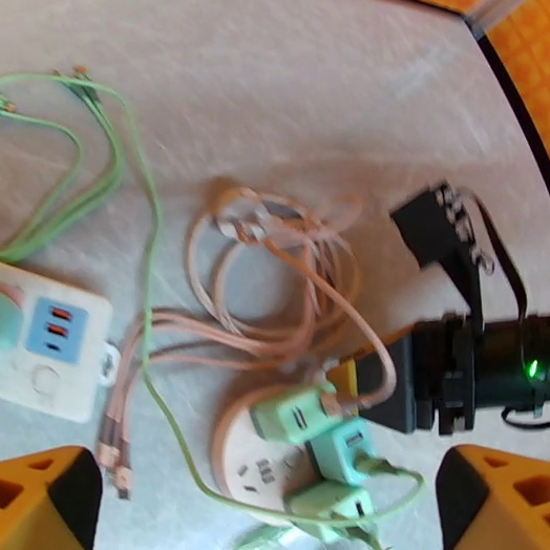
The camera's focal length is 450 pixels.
To place the power strip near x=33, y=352 at the teal plug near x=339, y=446, the robot would have to move it horizontally to the right in the image.
Toward the power strip, the teal plug must move in the image in this vertical direction: up.
